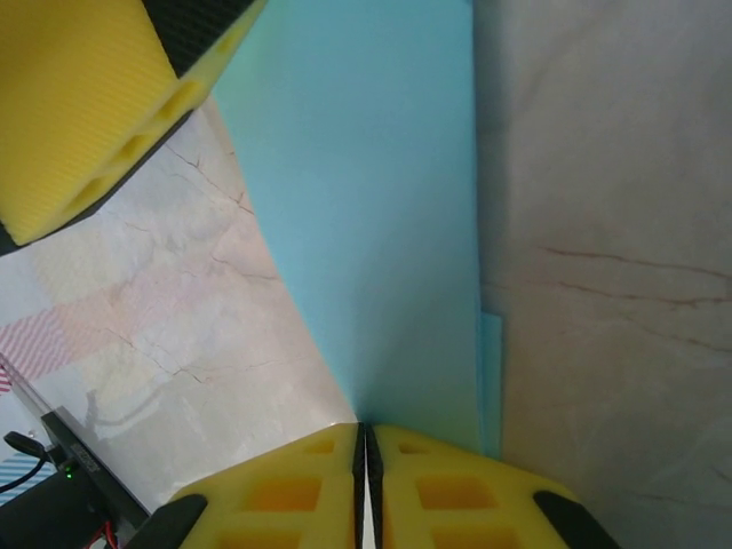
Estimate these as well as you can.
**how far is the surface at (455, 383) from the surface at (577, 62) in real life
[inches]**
approx 1.9 in

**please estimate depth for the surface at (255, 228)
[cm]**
Around 9.4 cm.

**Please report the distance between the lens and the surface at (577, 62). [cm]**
It's 4.6 cm away.

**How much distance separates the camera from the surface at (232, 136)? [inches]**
That's 3.4 in.

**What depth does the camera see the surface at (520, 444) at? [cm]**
Maybe 6.9 cm.

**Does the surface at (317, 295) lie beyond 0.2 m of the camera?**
No.

